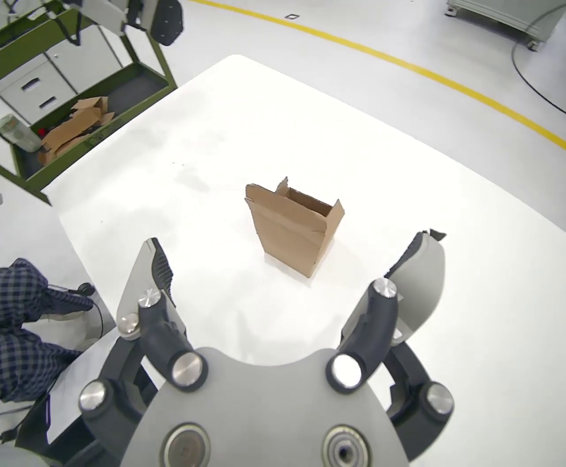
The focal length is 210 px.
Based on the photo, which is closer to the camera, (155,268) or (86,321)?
(155,268)

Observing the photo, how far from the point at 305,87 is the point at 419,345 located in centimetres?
54.4

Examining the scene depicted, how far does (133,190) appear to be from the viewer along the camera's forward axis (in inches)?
16.13

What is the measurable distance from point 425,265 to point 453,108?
1780mm

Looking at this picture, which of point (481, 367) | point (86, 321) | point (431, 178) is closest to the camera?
point (481, 367)

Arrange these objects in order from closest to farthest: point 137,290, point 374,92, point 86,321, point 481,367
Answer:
point 137,290, point 481,367, point 86,321, point 374,92

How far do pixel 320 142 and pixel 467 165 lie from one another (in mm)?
1190

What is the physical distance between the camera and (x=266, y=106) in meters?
0.472

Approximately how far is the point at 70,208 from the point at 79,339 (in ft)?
2.501

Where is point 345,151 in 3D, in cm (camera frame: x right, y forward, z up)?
(13.3, 40.6, 14.0)

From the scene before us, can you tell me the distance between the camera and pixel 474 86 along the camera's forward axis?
1.348m

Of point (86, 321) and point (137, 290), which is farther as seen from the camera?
point (86, 321)

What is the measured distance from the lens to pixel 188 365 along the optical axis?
5.8 cm

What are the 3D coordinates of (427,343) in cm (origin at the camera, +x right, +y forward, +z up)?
(20.2, 26.6, -15.8)

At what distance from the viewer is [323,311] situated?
297mm

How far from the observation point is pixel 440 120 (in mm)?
1232

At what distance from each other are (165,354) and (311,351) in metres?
0.262

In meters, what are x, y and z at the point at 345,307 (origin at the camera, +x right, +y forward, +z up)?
(0.098, 0.296, -0.118)

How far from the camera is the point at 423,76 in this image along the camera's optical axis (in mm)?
1402

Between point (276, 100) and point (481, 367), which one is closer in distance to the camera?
point (481, 367)

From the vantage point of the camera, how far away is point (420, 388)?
6.8 centimetres

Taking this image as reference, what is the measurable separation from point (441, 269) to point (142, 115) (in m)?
0.636

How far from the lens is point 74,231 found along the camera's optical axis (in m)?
0.384
